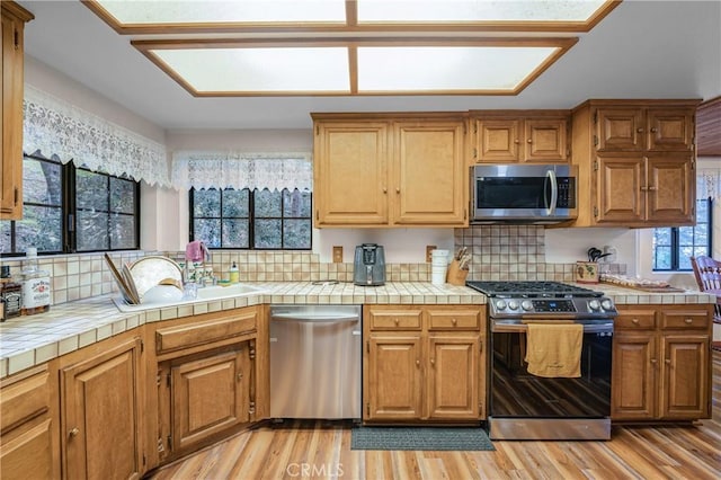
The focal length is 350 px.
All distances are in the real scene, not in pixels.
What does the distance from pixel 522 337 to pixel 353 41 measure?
1.85 m

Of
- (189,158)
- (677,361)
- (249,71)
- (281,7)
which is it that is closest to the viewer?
(281,7)

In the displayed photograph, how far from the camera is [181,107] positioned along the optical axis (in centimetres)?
242

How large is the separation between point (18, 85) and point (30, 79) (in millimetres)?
458

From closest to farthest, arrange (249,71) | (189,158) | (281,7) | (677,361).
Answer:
(281,7), (249,71), (677,361), (189,158)

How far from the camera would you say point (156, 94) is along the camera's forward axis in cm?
219

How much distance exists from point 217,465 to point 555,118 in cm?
308

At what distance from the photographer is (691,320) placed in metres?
2.22

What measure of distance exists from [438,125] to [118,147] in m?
2.19

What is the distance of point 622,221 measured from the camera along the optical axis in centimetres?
240

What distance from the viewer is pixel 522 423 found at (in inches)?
84.4

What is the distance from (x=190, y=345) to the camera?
6.23 ft

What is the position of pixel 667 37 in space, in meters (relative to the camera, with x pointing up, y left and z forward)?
(0.91, -1.39, 1.59)

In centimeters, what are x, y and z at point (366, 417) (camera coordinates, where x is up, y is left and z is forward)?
(-112, -4, 222)

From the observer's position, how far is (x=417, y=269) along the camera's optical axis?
2.84m

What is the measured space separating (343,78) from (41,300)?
1.87 metres

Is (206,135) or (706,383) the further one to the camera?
(206,135)

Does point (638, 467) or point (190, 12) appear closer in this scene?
point (190, 12)

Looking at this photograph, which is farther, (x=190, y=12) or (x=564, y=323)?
(x=564, y=323)

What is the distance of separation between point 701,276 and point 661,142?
188 centimetres

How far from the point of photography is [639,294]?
2230 mm

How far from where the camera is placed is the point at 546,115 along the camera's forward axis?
2514 mm

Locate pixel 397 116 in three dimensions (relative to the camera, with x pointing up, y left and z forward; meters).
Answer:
(0.88, -0.26, 2.51)
